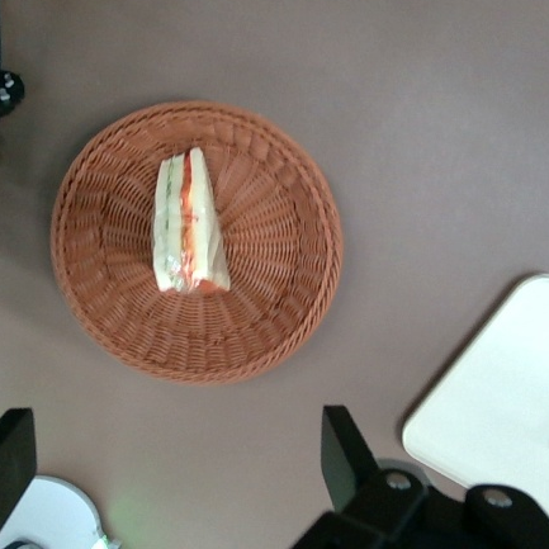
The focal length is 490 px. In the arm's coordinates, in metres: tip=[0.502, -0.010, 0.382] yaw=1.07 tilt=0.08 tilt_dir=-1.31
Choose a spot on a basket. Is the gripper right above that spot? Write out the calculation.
Basket: pixel (214, 339)
Spot straight below the gripper: (247, 226)
Error right in the picture ~ -0.038 m
Error up in the picture ~ -0.131 m
Picture right, in the arm's axes = (cos(yaw), sin(yaw)) = (cos(1.07), sin(1.07)) = (0.480, 0.877)
Picture up, in the arm's axes = (-sin(yaw), cos(yaw)) = (-0.877, 0.480)
Move = error right * picture right + error up * picture up = -0.038 * (0.480, 0.877) + (-0.131) * (-0.877, 0.480) = (0.097, -0.096) m
Target = tip + move = (0.502, -0.010) + (0.097, -0.096) = (0.599, -0.106) m
Distance to move = sqrt(0.097**2 + (-0.096)**2) = 0.136 m
Lined up (within 0.02 m)? 0.136 >= 0.02, so no
